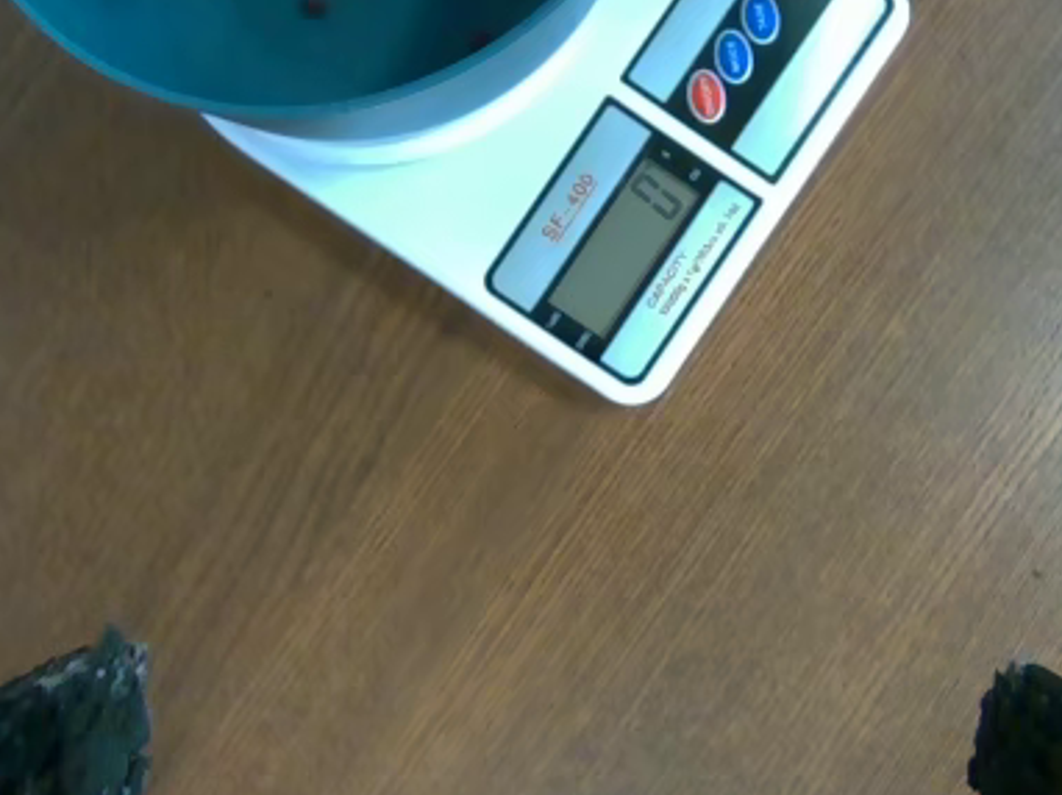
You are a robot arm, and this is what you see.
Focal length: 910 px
Width-wise, the display seen at <640, 223> comes in at 0.020 metres.
The estimate for the length of the display seen at <640, 223> is 0.051 metres.
The white scale seen at <585, 207> lies at roughly 0.268 metres from the camera.
